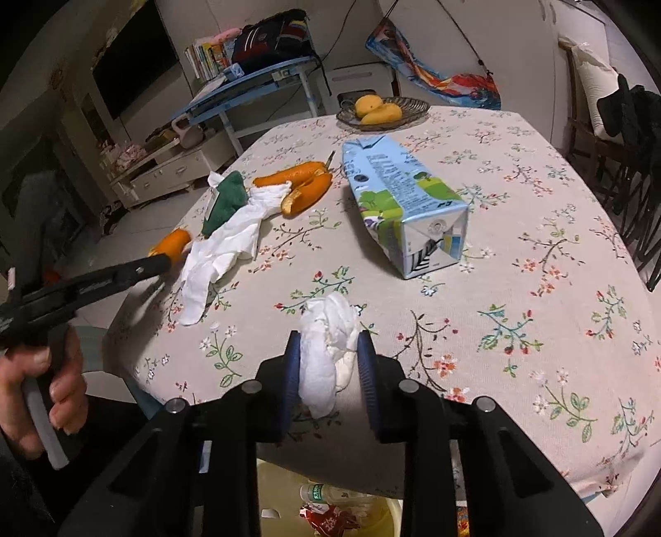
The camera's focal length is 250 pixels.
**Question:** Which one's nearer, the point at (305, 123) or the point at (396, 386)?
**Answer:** Of the point at (305, 123) and the point at (396, 386), nearest the camera position is the point at (396, 386).

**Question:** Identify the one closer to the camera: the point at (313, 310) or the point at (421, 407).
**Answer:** Of the point at (421, 407) and the point at (313, 310), the one nearer the lens is the point at (421, 407).

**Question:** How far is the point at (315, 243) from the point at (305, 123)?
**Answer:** Straight-line distance, the point at (315, 243) to the point at (305, 123): 0.343 metres.

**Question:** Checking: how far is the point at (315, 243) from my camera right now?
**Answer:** Relative to the camera, the point at (315, 243) sits at a depth of 0.192 metres.

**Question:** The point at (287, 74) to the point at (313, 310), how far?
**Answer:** Measured in 3D, the distance from the point at (287, 74) to the point at (313, 310) is 1.145 metres.

